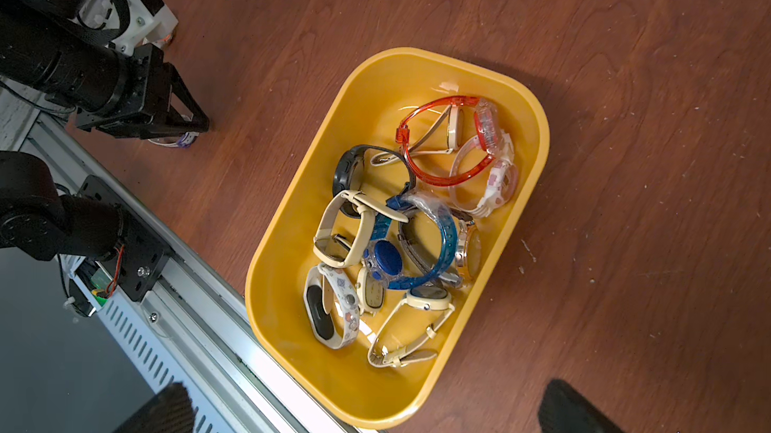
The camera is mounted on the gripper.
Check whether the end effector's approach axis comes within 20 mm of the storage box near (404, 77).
no

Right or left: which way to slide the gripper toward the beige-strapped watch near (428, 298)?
right

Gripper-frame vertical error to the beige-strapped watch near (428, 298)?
down by 88 mm

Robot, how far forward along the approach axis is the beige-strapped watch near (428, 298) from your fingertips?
~143 mm

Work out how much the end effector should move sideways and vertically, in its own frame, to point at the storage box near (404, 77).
right by 28 mm, then up by 42 mm

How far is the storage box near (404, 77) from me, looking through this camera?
~300 mm

